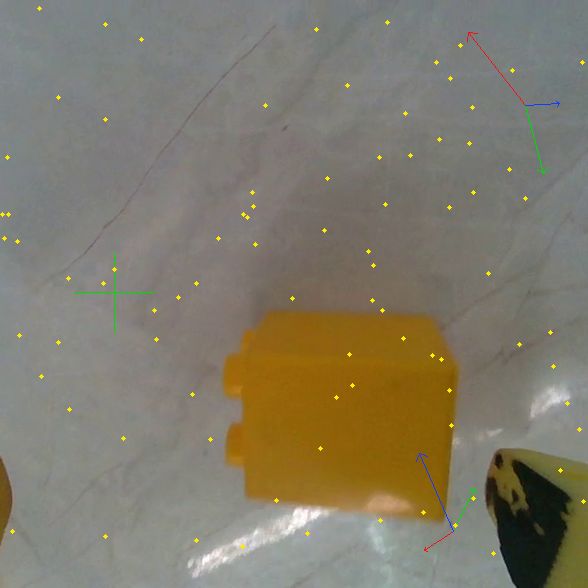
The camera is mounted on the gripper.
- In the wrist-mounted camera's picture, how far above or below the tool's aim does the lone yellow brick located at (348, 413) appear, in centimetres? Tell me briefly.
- Shift 1.4 cm up to line up.
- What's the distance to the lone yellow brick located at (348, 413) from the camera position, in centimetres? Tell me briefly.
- I'd estimate 8.8 cm.
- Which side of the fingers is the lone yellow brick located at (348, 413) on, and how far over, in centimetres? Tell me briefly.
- My estimate is 1.9 cm right.
